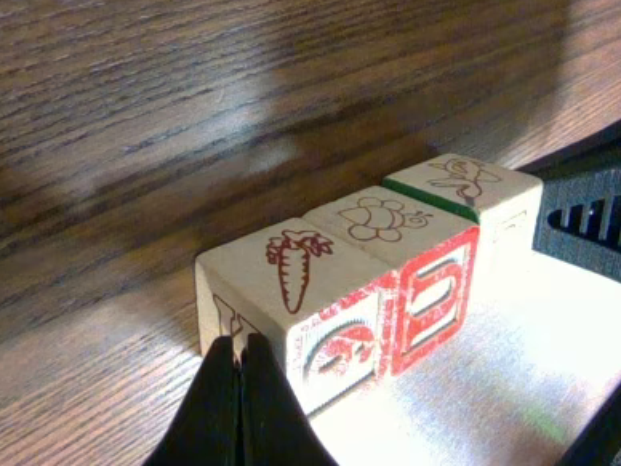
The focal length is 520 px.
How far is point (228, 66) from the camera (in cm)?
10.6
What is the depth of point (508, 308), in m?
0.23
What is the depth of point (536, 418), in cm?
30.2
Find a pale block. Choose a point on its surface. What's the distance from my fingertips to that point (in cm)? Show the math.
Where the fingertips would meet: at (239, 363), depth ≈ 9.5 cm
Pale block: at (415, 236), depth ≈ 11.8 cm
Forward = object depth - fingertip depth = 11.8 - 9.5 = 2.3 cm
Right of the fingertips ≈ 4.0 cm
Down from the fingertips ≈ -2.1 cm
Straight-line distance = √(forward² + right² + down²) = √(2.3² + 4.0² + (-2.1)²) = 5.1 cm
